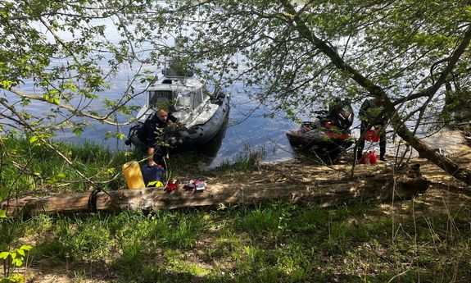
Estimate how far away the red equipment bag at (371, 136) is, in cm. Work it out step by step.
Endpoints: (364, 137), (380, 137)
Actual size ≈ 21.3 cm
Size in the image = 380 - 364 = 16 px
Focal length ≈ 340 px
Distance from the camera = focal length * actual size / size in the image = 340 * 21.3 / 16 = 452.6 cm
